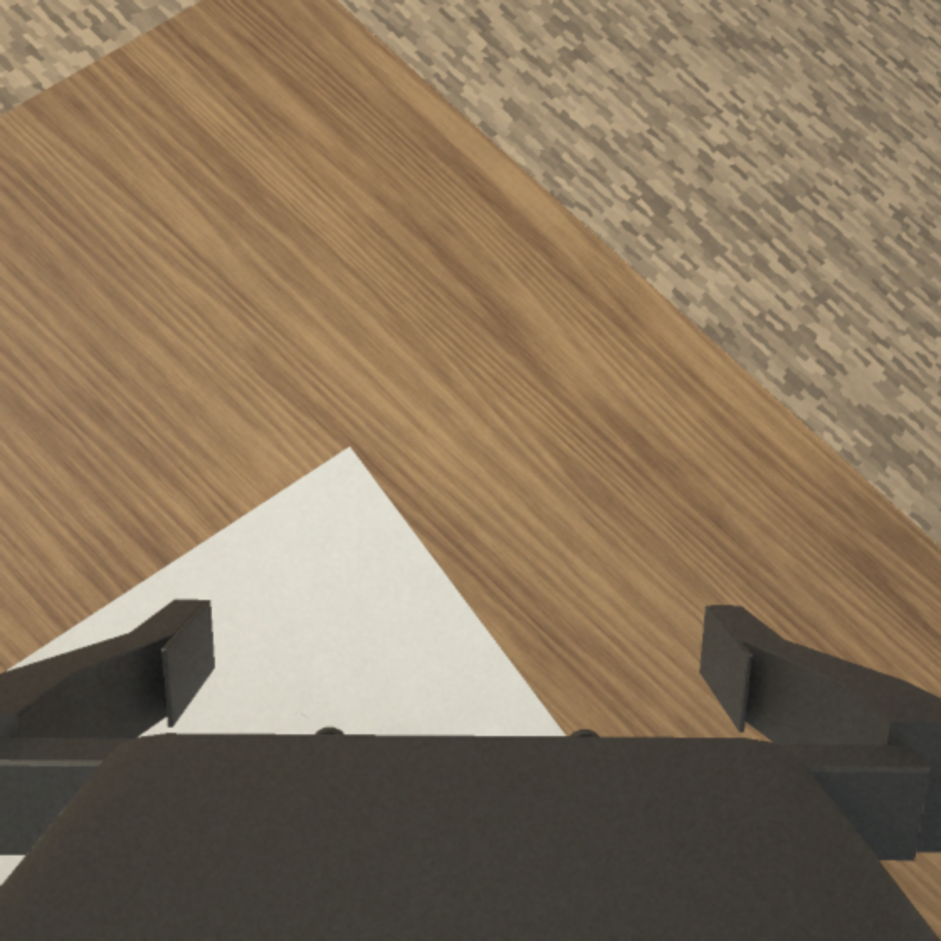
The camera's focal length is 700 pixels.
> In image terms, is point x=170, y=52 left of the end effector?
Yes.
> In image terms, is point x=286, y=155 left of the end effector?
Yes.
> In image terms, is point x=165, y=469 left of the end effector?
Yes.
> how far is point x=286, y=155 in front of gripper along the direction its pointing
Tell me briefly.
The approach-axis offset between the TCP and point x=286, y=155 is 14.9 centimetres.
